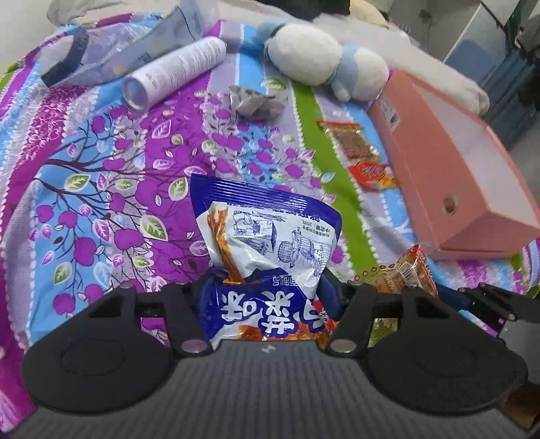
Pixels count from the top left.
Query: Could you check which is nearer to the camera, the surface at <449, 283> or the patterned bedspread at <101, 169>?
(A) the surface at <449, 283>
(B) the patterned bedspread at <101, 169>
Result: (B) the patterned bedspread at <101, 169>
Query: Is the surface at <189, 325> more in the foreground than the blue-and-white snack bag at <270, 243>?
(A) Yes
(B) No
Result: (A) Yes
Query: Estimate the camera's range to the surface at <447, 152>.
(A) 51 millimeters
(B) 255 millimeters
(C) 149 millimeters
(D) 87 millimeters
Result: (B) 255 millimeters
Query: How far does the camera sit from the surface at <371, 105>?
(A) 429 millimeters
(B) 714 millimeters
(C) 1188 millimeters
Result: (A) 429 millimeters
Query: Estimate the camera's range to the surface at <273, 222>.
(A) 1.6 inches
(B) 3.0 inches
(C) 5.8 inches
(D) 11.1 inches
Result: (C) 5.8 inches
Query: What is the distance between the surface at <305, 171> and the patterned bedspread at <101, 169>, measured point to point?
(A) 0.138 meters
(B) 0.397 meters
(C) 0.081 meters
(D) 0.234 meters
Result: (D) 0.234 meters
